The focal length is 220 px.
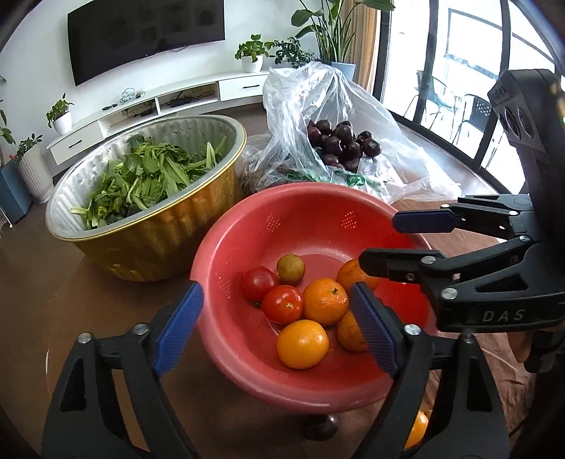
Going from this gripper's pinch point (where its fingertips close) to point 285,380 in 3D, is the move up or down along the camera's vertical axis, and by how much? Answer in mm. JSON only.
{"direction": "down", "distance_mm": 58}

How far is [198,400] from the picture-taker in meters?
0.124

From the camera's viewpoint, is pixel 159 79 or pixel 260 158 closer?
pixel 260 158

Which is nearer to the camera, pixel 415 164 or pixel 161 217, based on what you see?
pixel 161 217

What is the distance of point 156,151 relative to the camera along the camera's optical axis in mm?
234

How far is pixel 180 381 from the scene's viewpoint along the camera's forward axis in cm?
13.4

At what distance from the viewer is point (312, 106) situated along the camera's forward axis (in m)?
0.253

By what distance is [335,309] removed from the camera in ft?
0.504

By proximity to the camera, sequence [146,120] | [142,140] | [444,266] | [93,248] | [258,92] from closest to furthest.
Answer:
[444,266], [93,248], [142,140], [146,120], [258,92]

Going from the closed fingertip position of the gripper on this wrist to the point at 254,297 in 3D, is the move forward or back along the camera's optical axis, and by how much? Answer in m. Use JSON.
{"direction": "forward", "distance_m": 0.043}

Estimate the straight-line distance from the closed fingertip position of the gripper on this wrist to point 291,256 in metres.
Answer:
0.069

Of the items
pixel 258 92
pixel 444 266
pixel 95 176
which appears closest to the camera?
pixel 444 266

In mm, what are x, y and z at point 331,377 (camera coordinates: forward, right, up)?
(120, 38, -104)

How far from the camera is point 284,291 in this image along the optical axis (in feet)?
0.517

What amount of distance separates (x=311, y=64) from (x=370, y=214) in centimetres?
23.4

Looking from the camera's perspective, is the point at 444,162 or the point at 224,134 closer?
the point at 224,134

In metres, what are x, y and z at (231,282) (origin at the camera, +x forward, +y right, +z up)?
(0.176, -0.037, -0.047)

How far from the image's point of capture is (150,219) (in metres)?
0.134

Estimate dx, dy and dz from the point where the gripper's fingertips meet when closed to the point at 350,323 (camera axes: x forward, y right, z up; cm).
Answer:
(1.3, 5.6, -3.7)

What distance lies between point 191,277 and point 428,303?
176 millimetres

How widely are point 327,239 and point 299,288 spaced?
0.063m

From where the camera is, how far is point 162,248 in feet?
0.533

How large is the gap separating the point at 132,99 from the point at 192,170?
1.722 m

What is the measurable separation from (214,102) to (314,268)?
1878 mm

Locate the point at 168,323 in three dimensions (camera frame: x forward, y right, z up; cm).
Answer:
(7.3, -4.3, -3.9)

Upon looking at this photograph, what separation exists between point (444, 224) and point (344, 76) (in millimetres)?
264

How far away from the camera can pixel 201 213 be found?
17.3 cm
